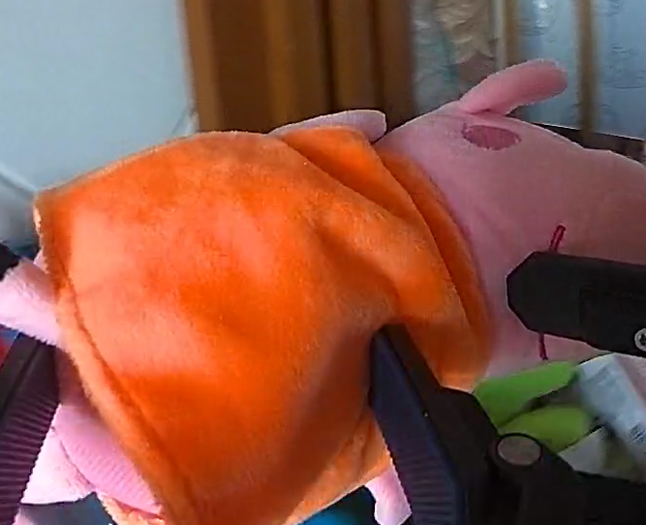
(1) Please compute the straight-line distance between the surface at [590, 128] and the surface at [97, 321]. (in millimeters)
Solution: 1502
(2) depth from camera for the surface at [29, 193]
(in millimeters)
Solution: 734
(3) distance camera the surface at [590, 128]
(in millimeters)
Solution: 1371
